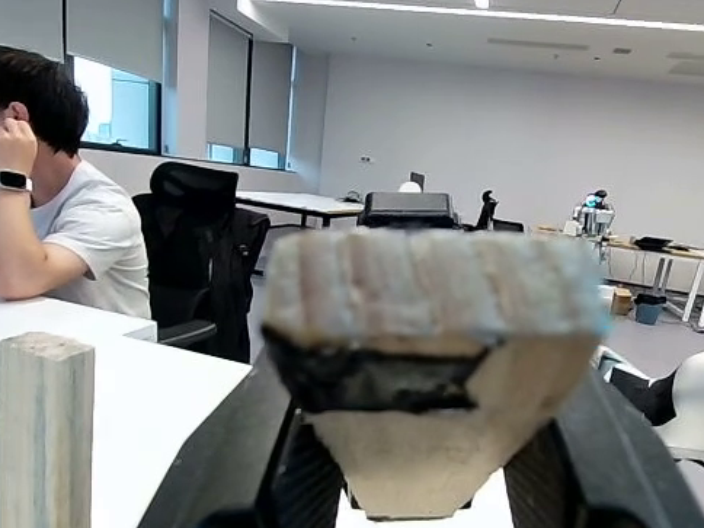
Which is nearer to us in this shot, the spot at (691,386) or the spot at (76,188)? the spot at (691,386)
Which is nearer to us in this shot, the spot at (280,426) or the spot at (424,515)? the spot at (280,426)
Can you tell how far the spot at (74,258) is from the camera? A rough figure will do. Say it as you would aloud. ninety-six centimetres
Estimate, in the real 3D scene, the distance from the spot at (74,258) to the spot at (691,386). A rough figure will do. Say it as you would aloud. one hundred five centimetres
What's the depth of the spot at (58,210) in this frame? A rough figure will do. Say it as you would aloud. one hundred two centimetres
